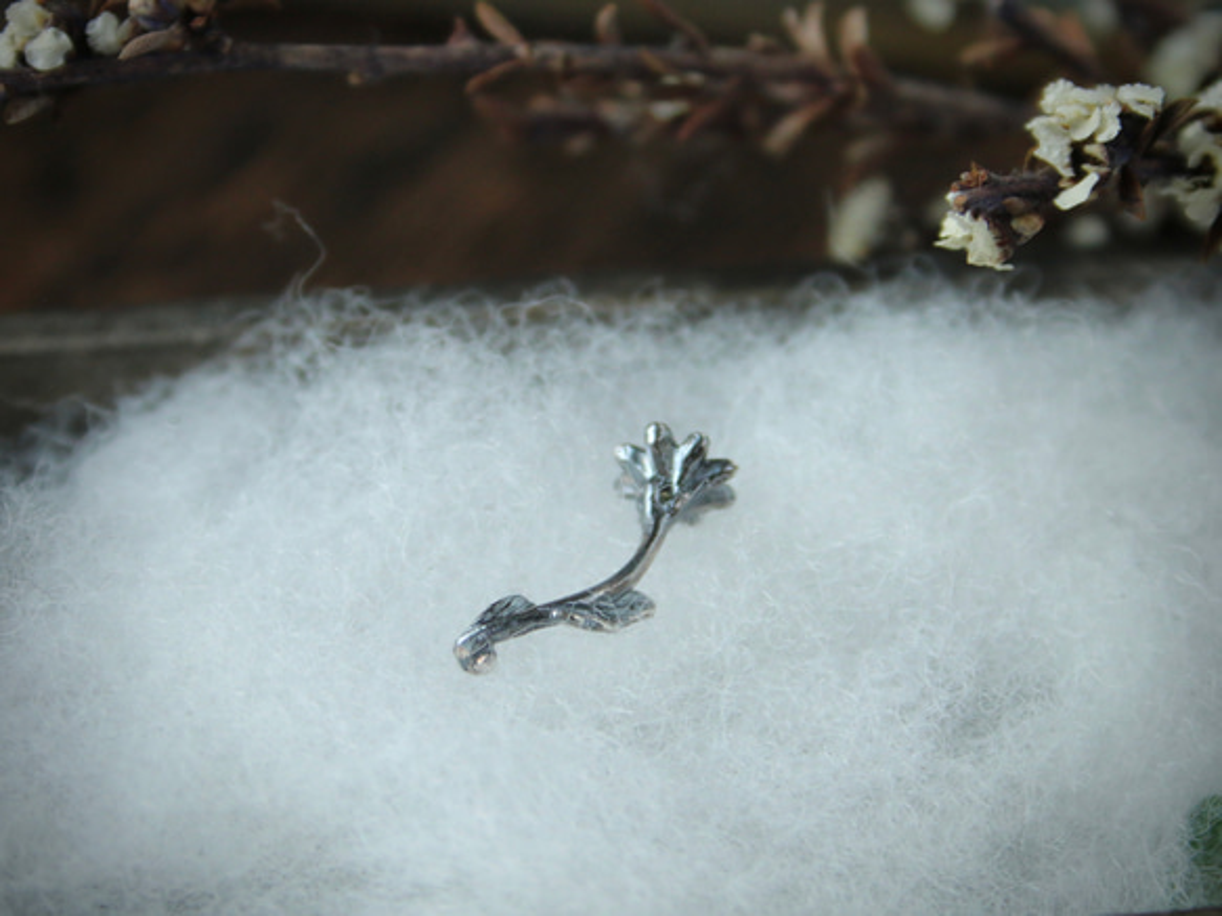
Query: What's the depth of the small white dried flower at pixel x=1086, y=120 in this frame, in centimetres? No need to be exact. Answer in JSON.
Result: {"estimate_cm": 12}
Query: The small white dried flower at pixel x=1086, y=120 — real length, in centimetres? No need to be exact. Answer in JSON.
Result: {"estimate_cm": 1}
Query: What's the z-distance of the cluster of white blossom at pixel x=1072, y=158 from the camera, in centimetres? No need to be exact. Answer in JSON.
Result: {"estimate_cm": 12}
